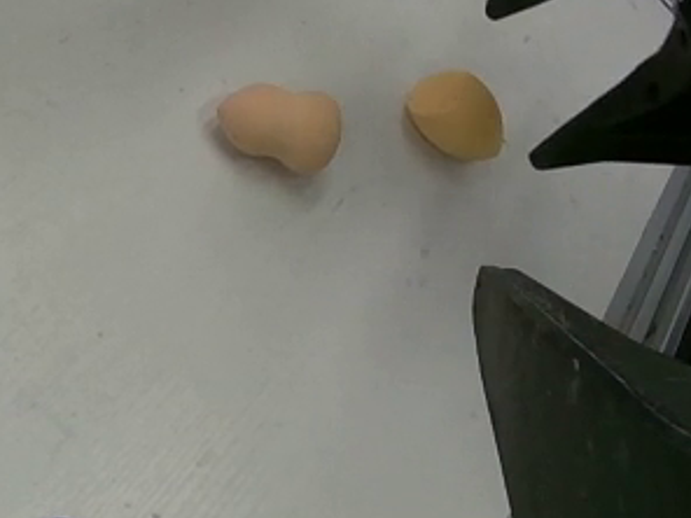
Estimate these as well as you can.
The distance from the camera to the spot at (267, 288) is 16 inches.
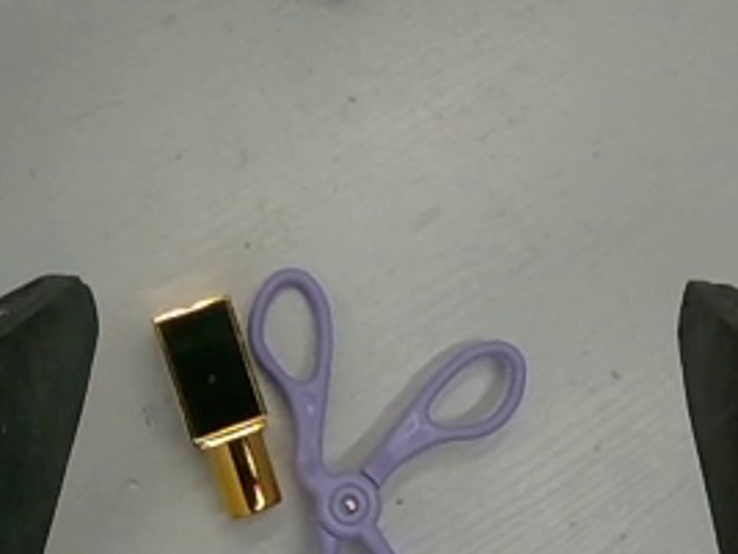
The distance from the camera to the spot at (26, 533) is 5 inches.
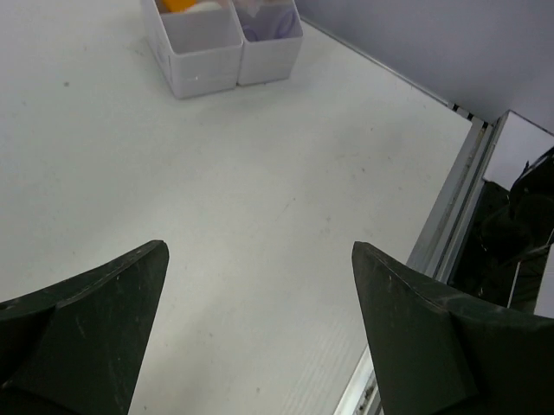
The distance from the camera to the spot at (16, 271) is 12 inches.
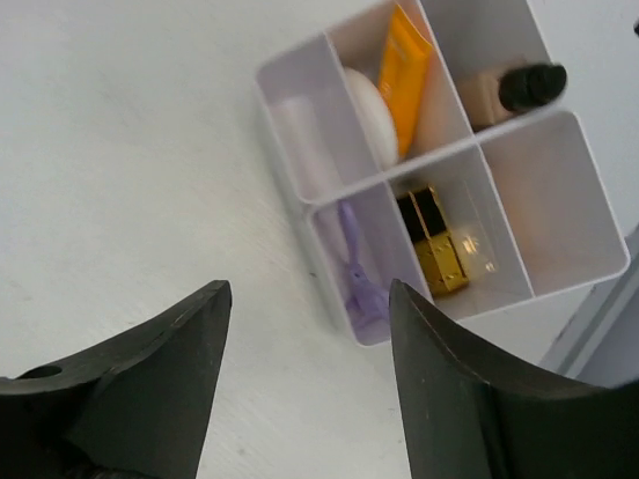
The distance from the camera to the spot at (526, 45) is 10 inches.
